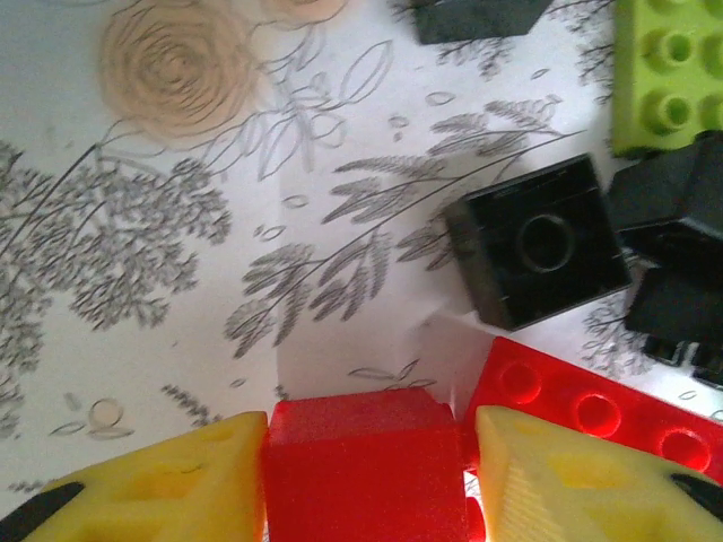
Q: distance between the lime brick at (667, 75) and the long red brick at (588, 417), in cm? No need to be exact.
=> 9 cm.
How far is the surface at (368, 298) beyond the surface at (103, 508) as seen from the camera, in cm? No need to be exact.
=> 6 cm.
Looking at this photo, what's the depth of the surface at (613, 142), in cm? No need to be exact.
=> 12 cm.
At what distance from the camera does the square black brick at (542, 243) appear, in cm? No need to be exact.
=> 10 cm.
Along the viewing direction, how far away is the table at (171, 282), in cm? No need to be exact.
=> 11 cm.
